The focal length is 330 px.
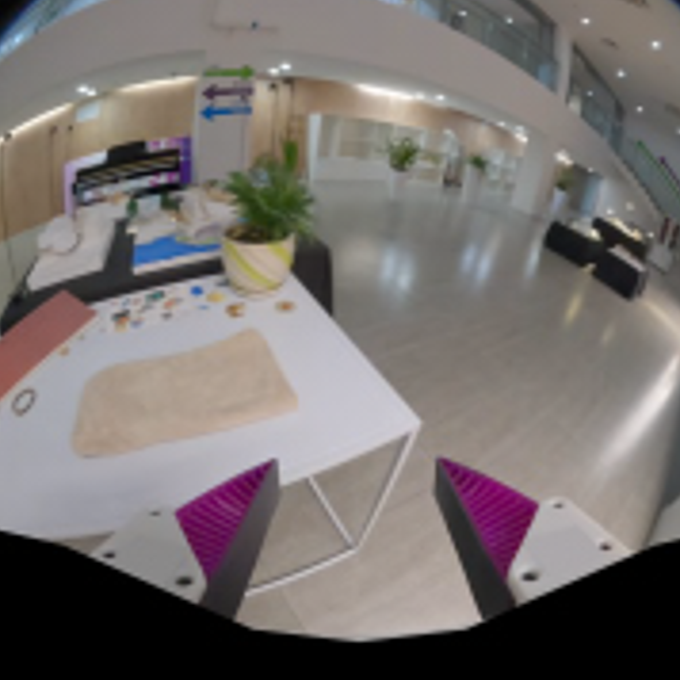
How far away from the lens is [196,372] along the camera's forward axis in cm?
53.7

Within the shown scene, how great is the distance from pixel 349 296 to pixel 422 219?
8.678 feet

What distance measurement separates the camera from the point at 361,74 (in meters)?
3.791

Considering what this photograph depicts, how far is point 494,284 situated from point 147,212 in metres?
2.998

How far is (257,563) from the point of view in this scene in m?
0.966

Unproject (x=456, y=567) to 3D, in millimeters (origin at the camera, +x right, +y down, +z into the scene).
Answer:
(430, 873, 1000)

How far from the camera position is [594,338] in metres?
2.510

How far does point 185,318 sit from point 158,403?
0.267 meters

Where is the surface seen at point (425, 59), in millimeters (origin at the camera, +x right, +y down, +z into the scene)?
(1096, -3839, 3197)

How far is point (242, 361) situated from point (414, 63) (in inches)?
185.24

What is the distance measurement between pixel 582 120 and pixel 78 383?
29.454ft

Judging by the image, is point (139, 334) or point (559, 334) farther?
point (559, 334)

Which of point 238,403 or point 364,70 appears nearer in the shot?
point 238,403

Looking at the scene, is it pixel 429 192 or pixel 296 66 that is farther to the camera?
pixel 429 192

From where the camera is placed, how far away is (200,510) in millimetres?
102

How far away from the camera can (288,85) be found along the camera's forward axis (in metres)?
4.475

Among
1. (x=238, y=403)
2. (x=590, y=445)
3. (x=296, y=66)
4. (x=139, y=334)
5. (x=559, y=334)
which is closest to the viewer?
(x=238, y=403)

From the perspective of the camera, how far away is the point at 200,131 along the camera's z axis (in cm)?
281.7

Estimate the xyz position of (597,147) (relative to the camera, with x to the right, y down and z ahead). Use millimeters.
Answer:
(6460, -4957, 5370)

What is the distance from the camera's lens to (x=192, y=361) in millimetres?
554

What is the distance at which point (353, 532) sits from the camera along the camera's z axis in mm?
1114

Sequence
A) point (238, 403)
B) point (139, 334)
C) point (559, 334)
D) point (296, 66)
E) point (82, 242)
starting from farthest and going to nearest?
1. point (296, 66)
2. point (559, 334)
3. point (82, 242)
4. point (139, 334)
5. point (238, 403)

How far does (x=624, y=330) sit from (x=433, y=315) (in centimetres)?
258.0
